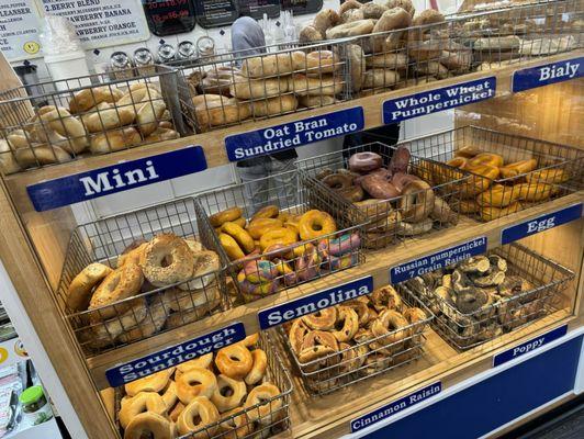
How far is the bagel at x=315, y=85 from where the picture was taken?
It's 127cm away.
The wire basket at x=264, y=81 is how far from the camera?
Roughly 123cm.
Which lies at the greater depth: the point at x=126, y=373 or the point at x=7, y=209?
The point at x=126, y=373, it's more distant.
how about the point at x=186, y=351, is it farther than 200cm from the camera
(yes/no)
No.
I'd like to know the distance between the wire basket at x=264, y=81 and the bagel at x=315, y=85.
Best guess: 11cm.
